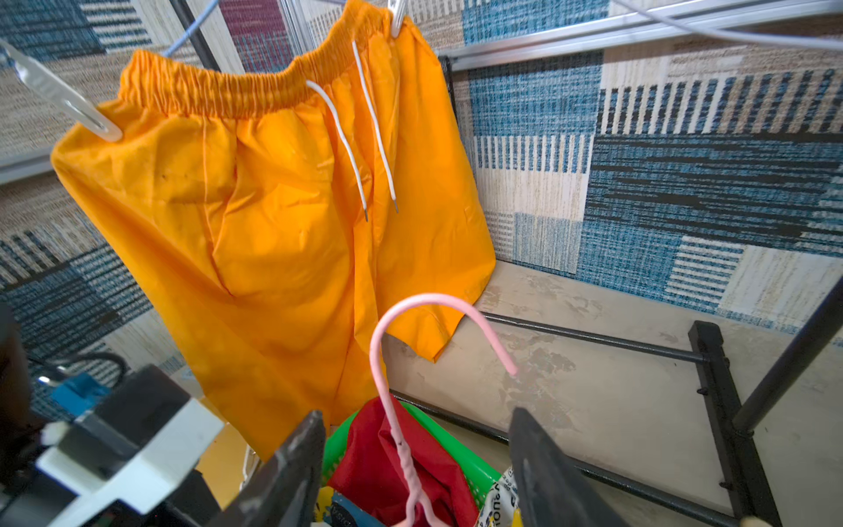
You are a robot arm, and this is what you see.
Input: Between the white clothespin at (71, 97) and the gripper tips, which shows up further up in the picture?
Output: In the picture, the white clothespin at (71, 97) appears further up.
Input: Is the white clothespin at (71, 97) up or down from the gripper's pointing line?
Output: It's up in the gripper's frame.
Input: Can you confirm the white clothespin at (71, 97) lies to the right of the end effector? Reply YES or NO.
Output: NO
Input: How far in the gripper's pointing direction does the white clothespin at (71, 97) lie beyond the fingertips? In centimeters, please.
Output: Around 17.2 centimeters to go.
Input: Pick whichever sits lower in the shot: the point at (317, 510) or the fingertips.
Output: In the shot, the point at (317, 510) appears lower than the fingertips.
